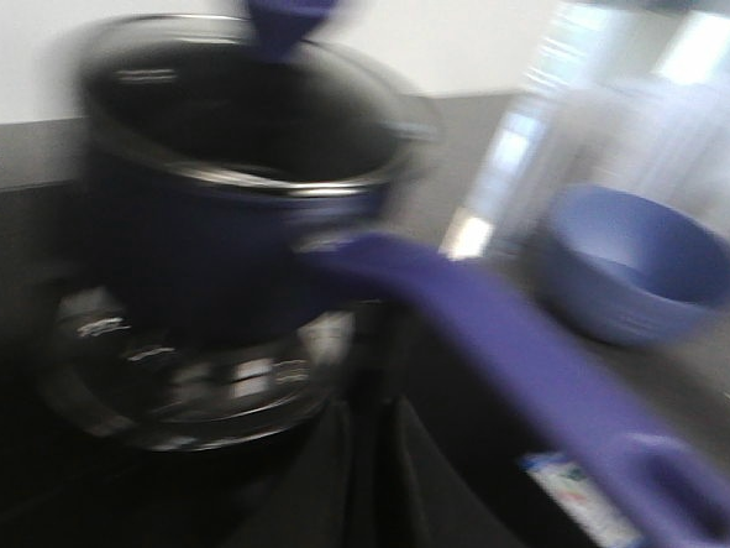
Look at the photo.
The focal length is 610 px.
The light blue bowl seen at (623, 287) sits 0.308 m from the gripper's fingertips.
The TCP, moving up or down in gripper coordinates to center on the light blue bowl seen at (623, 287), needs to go 0.070 m down.
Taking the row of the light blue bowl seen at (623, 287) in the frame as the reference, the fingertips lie below it.
